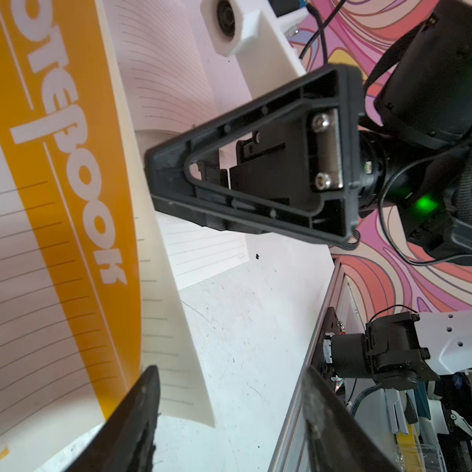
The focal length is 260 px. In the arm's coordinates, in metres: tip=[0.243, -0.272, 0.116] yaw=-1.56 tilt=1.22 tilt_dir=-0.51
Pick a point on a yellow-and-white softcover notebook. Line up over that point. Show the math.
Yellow-and-white softcover notebook: pixel (15, 307)
Where the gripper would land: (83, 380)
Offset right in the picture ~ -0.043 m
Offset up in the picture ~ 0.030 m
Picture right, in the arm's axes = (cos(yaw), sin(yaw)) = (cos(-1.56), sin(-1.56)) = (0.011, -1.000)
Picture up, in the arm's axes = (-sin(yaw), cos(yaw)) = (1.000, 0.011)
Move = offset right * picture right + offset up * picture up = -0.043 * (0.011, -1.000) + 0.030 * (1.000, 0.011) = (0.030, 0.043) m
New position = tip + move = (0.243, -0.272) + (0.030, 0.043) = (0.273, -0.229) m
Distance to move = sqrt(0.030**2 + 0.043**2) = 0.052 m
Lined up before the move (within 0.02 m)? 0.052 >= 0.02, so no
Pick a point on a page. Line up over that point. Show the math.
Page: pixel (153, 81)
Where the gripper would land: (83, 380)
Offset right in the picture ~ 0.002 m
Offset up in the picture ~ 0.239 m
Picture right, in the arm's axes = (cos(yaw), sin(yaw)) = (cos(-1.56), sin(-1.56)) = (0.011, -1.000)
Picture up, in the arm's axes = (-sin(yaw), cos(yaw)) = (1.000, 0.011)
Move = offset right * picture right + offset up * picture up = 0.002 * (0.011, -1.000) + 0.239 * (1.000, 0.011) = (0.239, 0.001) m
New position = tip + move = (0.243, -0.272) + (0.239, 0.001) = (0.482, -0.271) m
Distance to move = sqrt(0.239**2 + 0.001**2) = 0.239 m
Lined up before the move (within 0.02 m)? 0.239 >= 0.02, so no
